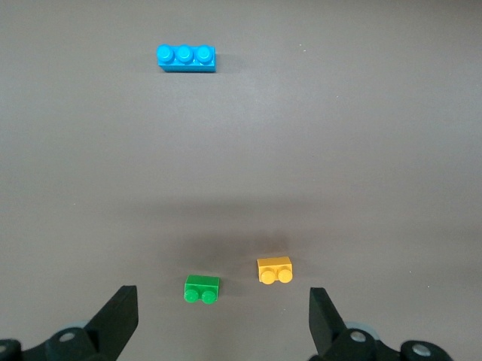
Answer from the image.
> If I want the fingers aimed exactly at the block at 183,58, how do I shift them without going forward? I need it in centimetres.
8.8 cm left, 23.9 cm up
> Based on this wrist cam shot, is the green two-stud brick left of where the TCP is now? Yes or no?
Yes
> How far is it, along the gripper's heading, from the fingertips to the block at 183,58? I need it in centimetres.
33.0 cm
